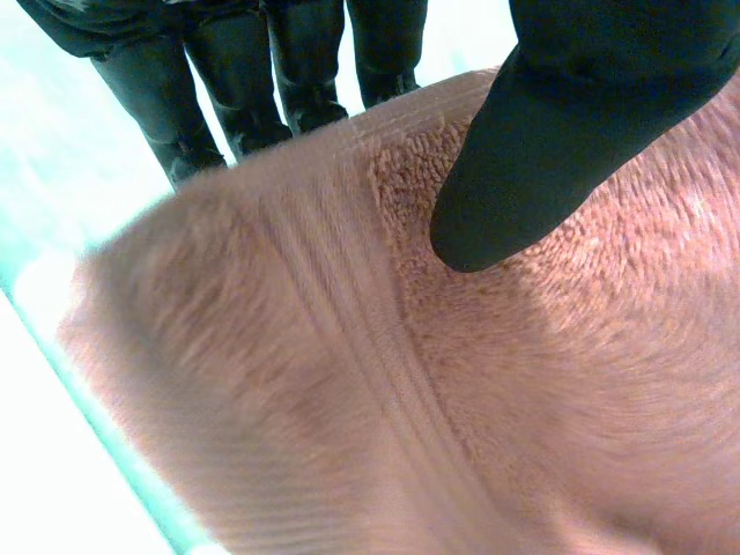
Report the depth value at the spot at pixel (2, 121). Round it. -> 58 centimeters
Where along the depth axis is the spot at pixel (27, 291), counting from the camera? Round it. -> 60 centimeters
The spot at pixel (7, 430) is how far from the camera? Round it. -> 58 centimeters
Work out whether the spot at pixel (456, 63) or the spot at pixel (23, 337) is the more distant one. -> The spot at pixel (456, 63)
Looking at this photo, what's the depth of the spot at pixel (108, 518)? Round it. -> 56 centimeters
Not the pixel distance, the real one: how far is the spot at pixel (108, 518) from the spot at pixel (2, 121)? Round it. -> 52 centimeters
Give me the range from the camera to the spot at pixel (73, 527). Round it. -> 52 centimeters
